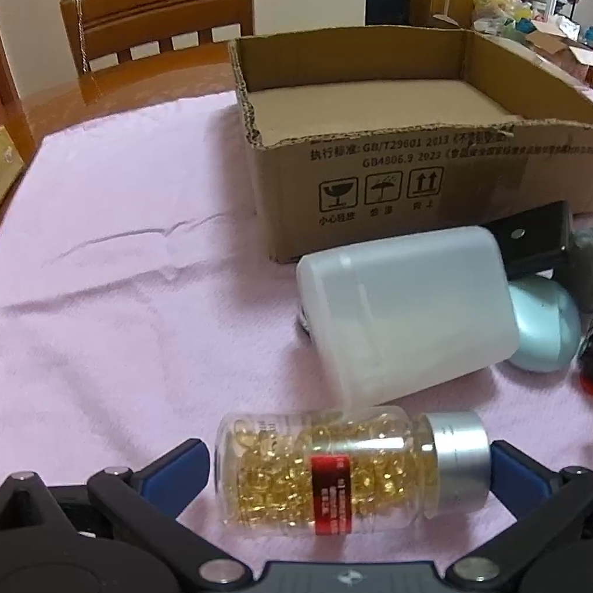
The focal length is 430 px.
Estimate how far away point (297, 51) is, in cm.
33.7
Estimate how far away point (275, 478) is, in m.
0.12
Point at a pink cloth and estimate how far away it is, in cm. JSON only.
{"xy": [93, 253], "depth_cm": 24.1}
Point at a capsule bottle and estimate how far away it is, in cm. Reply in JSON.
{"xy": [349, 474], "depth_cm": 12.1}
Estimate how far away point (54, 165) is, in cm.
31.1
